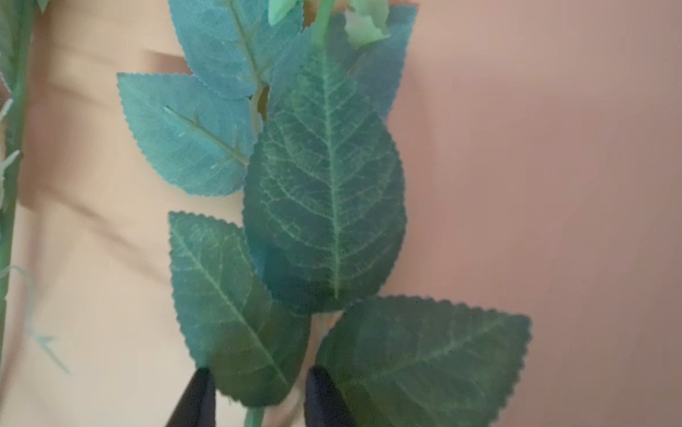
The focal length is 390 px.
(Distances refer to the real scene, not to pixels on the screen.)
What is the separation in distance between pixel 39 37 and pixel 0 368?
0.12 metres

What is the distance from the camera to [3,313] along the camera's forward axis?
12.1cm

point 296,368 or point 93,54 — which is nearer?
point 296,368

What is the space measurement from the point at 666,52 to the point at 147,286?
0.15 m

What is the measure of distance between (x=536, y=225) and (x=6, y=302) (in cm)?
16.8

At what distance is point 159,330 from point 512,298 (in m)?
0.10

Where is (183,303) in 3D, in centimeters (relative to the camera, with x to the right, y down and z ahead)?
(-3.6, 1.9, 8.5)

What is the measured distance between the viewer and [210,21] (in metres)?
0.10

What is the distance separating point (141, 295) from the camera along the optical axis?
0.12 m

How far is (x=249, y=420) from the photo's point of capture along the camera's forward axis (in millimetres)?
111

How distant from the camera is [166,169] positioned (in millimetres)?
110

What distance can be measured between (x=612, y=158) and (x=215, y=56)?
0.338 feet

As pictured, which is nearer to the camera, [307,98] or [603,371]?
[307,98]

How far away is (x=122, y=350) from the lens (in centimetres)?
11.8

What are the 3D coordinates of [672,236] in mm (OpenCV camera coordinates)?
(72, 4, 106)

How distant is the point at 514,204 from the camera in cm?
10.8

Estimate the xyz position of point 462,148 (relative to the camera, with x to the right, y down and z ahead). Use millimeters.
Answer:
(30, -16, 109)

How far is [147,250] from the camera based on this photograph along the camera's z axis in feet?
0.39

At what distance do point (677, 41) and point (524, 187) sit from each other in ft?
0.15

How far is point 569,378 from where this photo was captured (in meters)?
0.11

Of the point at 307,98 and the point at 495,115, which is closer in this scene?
the point at 307,98
